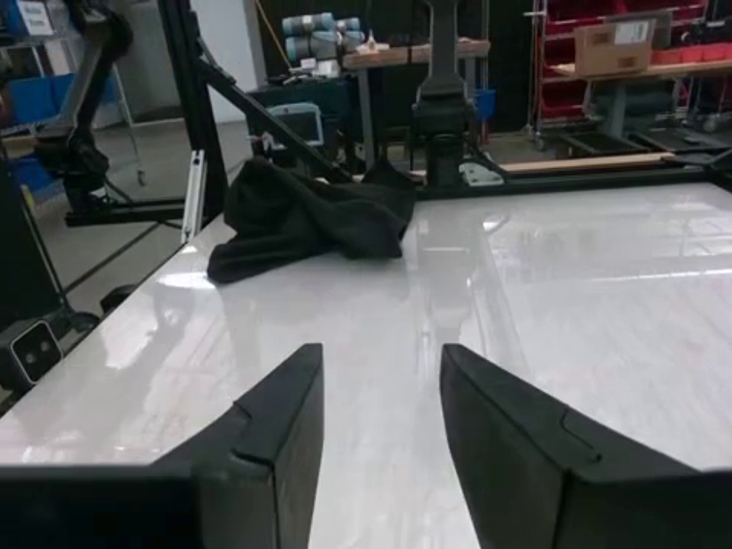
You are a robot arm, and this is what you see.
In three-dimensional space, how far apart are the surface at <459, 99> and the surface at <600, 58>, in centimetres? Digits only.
226.7
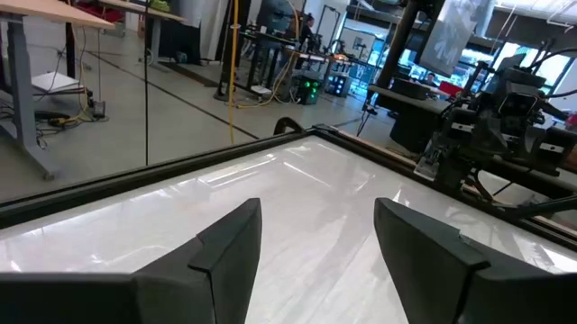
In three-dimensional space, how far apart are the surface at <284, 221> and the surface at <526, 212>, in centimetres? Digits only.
57.6
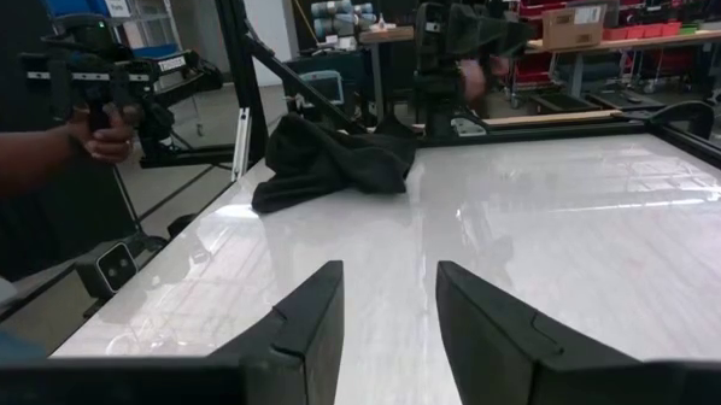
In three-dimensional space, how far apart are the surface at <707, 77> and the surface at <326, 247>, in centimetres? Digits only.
388.3
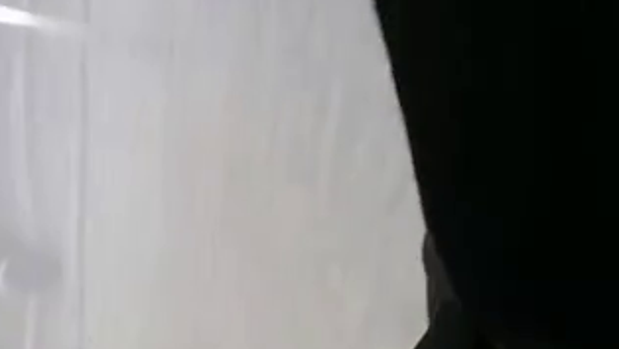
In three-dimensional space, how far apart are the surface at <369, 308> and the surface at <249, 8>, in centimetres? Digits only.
12.0
